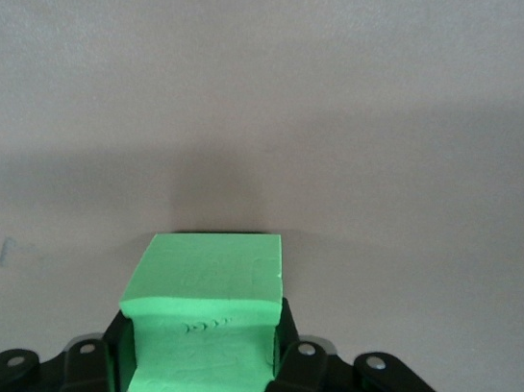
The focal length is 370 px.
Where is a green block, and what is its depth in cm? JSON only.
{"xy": [202, 300], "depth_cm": 13.2}
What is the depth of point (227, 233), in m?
0.186
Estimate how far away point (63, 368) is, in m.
0.106
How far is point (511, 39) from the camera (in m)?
0.160
